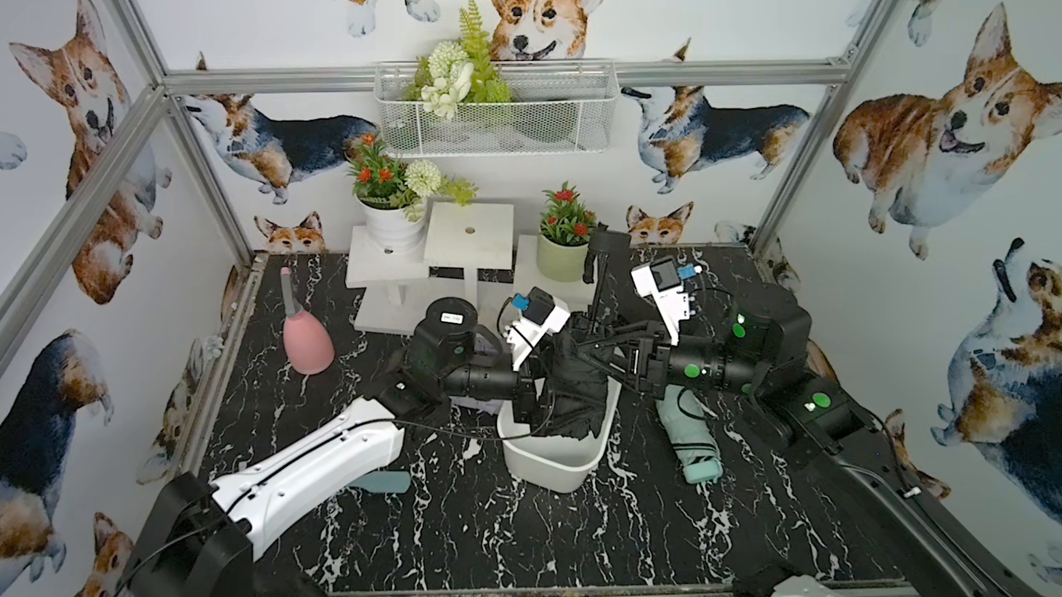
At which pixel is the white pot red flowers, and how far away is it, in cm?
(391, 200), 90.5 cm
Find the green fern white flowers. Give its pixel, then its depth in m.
(451, 75), 0.807 m
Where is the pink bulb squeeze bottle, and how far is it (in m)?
(309, 348), 0.998 m
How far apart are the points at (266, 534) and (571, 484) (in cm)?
55.3
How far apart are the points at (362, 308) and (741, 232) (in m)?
0.881
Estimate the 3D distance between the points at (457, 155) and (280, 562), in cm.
70.6
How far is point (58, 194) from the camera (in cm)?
72.3
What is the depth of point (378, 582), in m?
0.807
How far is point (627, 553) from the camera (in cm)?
83.1
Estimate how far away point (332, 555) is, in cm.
83.0
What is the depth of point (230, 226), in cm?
117.6
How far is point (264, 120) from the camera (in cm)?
102.1
